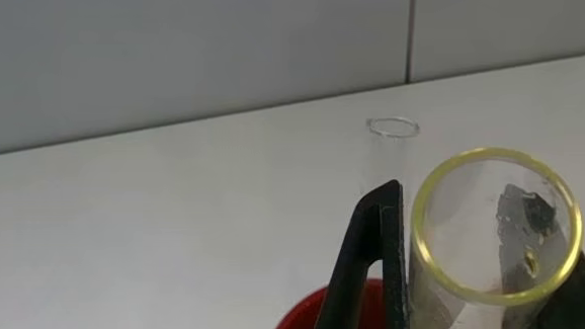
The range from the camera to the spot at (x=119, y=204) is 0.409 m.
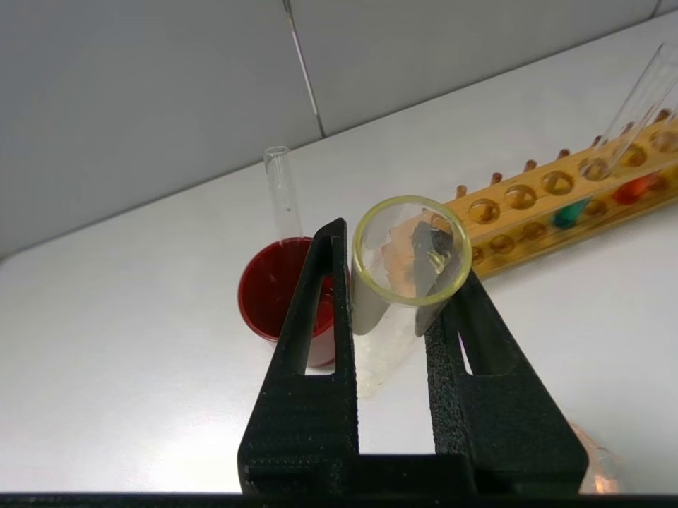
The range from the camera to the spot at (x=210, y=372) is 0.404 m.
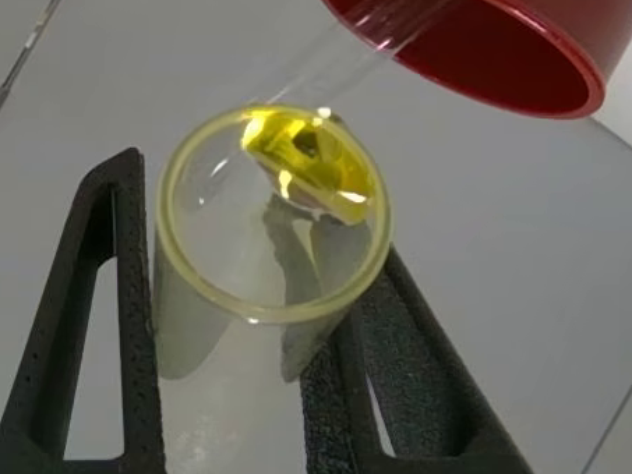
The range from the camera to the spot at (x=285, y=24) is 0.454 m.
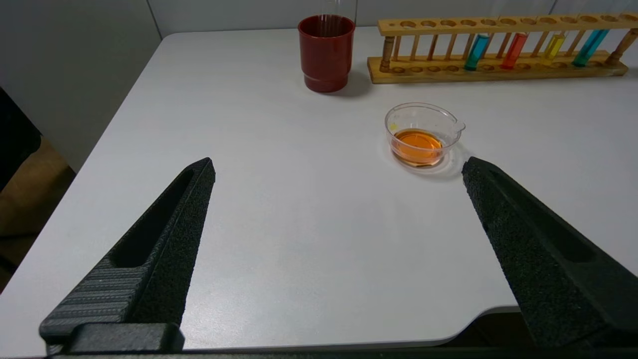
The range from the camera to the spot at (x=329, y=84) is 0.487 m.
